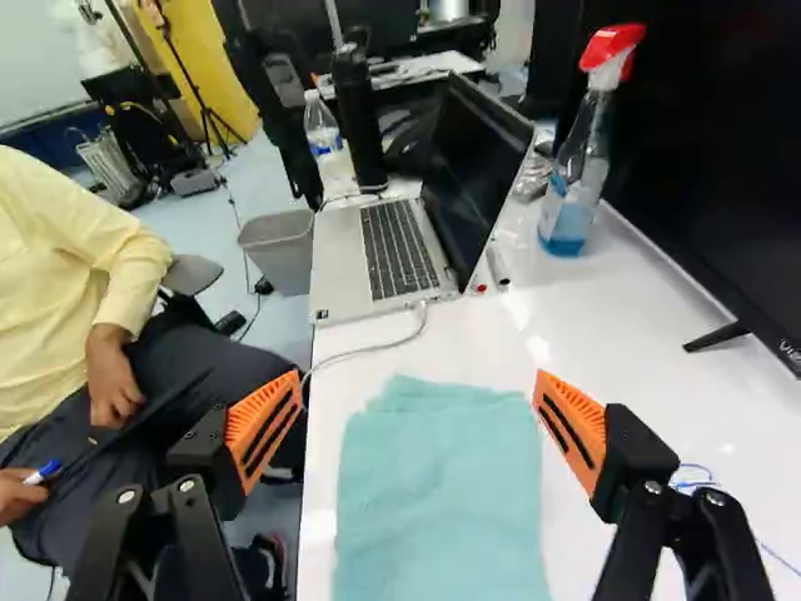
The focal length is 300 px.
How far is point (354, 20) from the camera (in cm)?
138.2
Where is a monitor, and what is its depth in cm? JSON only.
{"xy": [479, 138], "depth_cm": 39.5}
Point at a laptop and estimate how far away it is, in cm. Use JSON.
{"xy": [388, 256], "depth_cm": 51.1}
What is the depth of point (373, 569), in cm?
23.2
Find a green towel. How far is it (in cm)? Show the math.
Location: (438, 510)
Edges: (338, 488), (538, 488)
Size in the image = 538 − 338 = 200 px
Actual size ≈ 17.9 cm
Distance from the camera = focal length × actual size ÷ size in the image = 300 × 17.9 ÷ 200 = 26.9 cm
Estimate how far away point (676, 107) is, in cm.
33.0
